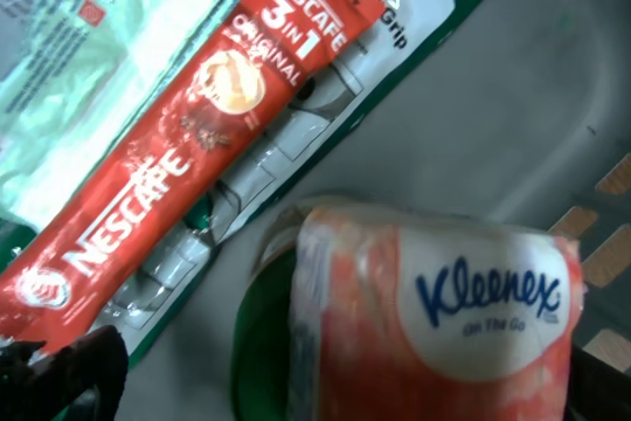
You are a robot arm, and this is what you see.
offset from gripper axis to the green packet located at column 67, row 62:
Left 7.0 cm and up 6.3 cm
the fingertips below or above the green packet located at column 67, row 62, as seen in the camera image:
Below
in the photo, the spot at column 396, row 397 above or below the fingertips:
Below
